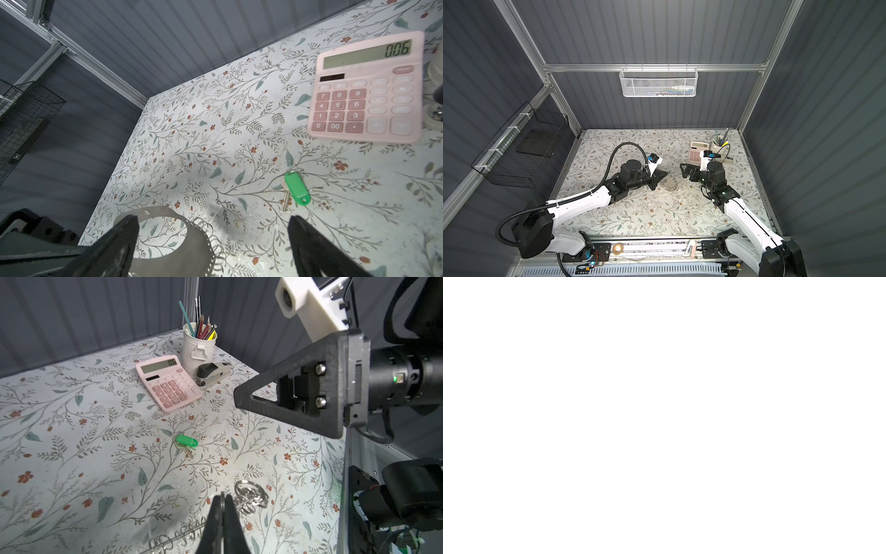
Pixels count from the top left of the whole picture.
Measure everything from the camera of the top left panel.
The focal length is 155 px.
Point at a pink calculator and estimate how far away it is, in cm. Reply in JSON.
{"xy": [366, 95], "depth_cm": 22.4}
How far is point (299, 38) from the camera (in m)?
0.38
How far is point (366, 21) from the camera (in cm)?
30.0
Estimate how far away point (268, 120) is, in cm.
33.0
